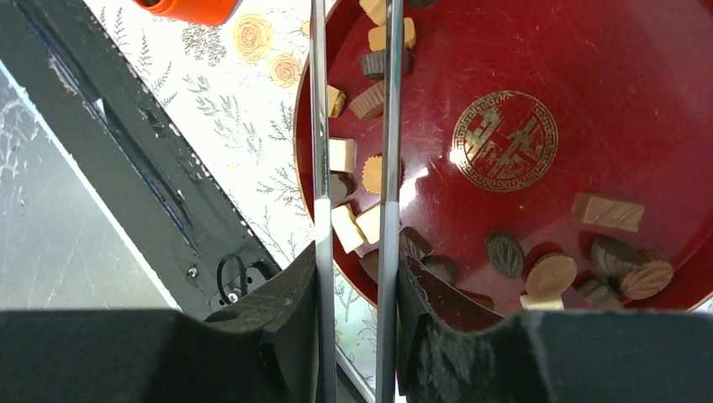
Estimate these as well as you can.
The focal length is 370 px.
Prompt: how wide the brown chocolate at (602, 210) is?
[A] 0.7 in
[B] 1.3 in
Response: A

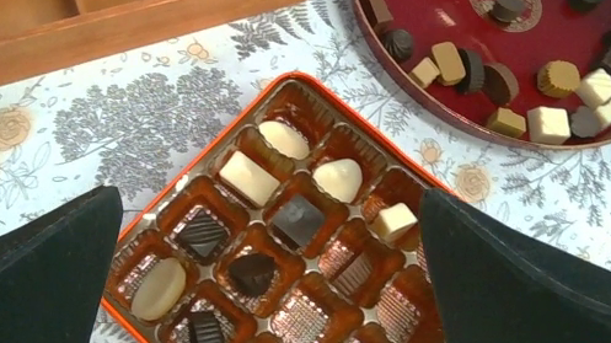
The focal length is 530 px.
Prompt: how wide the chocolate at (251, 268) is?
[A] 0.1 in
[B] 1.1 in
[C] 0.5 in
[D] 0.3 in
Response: B

